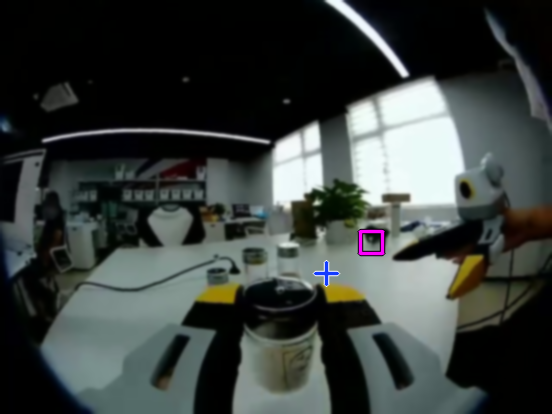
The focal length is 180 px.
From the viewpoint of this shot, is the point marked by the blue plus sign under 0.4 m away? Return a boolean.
False
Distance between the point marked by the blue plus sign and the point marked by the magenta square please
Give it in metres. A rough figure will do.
0.5 m
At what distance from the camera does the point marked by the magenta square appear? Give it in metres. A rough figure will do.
0.9 m
